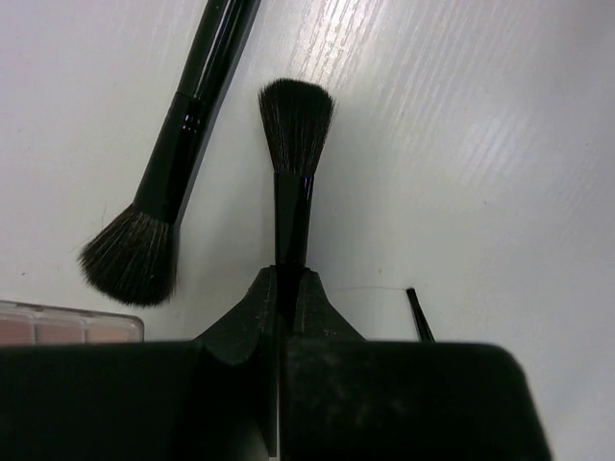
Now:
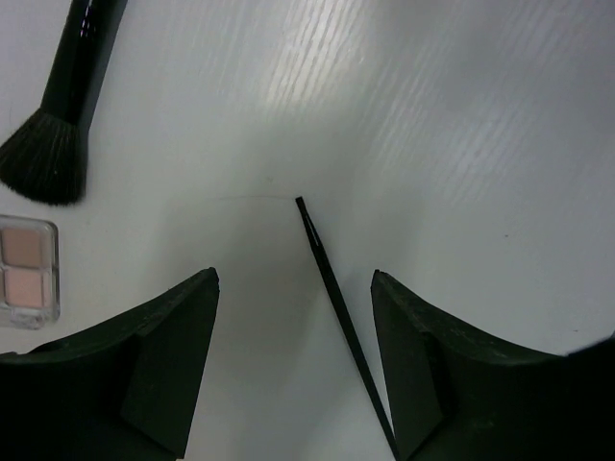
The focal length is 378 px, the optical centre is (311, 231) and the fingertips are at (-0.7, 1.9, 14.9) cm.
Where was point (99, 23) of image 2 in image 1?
[204, 117]
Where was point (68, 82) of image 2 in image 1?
[167, 179]
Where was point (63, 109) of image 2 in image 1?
[161, 208]
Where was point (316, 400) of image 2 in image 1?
out of view
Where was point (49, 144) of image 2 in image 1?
[146, 247]
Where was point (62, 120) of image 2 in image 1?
[160, 220]
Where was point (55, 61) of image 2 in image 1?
[153, 155]
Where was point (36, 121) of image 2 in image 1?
[130, 221]
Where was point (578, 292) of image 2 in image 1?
out of view
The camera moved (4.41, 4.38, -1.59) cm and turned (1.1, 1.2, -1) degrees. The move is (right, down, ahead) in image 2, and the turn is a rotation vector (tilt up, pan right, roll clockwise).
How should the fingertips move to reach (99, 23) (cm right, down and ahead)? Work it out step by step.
Same point in image 1: (204, 117)
Lens distortion: small
Corrected for the turn = (204, 117) rotated by (-1.1, -1.2, 1) degrees = (198, 122)
Parallax in x = 198 - 99 = 99 px
Pixels from centre = 198 - 311 = -113 px
Depth = (focal length × move right - pixels from centre × move ahead) / parallax = (378 × 4.41 - (-113) × (-1.59)) / 99 = (1666.98 - 179.67) / 99 = 1487.31 / 99 = 15.0 cm
Right of the camera ≈ -8.5 cm
Down from the camera ≈ -8.3 cm
From the fingertips = (right, down, depth) - fingertips = (-8.5, -8.3, 15.0) - (-0.7, 1.9, 14.9) = (-7.8, -10.2, 0.1) cm
Between the fingers? no
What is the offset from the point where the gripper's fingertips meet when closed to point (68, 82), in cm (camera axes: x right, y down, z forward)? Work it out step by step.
Same point in image 1: (167, 179)
Lens distortion: small
Corrected for the turn = (167, 179) rotated by (-1.1, -1.2, 1) degrees = (159, 183)
Parallax in y = 183 - 82 = 101 px
Pixels from centre = 183 - 231 = -48 px
Depth = (focal length × move down - pixels from centre × move ahead) / parallax = (378 × 4.38 - (-48) × (-1.59)) / 101 = (1655.64 - 76.32) / 101 = 1579.32 / 101 = 15.6 cm
Right of the camera = (x - centre x) × depth / focal length = (68 - 311) × 15.6 / 378 = -10.0 cm
Down from the camera = (y - centre y) × depth / focal length = (82 - 231) × 15.6 / 378 = -6.1 cm
From the fingertips = (right, down, depth) - fingertips = (-10.0, -6.1, 15.6) - (-0.7, 1.9, 14.9) = (-9.3, -8.0, 0.7) cm
Between the fingers? no
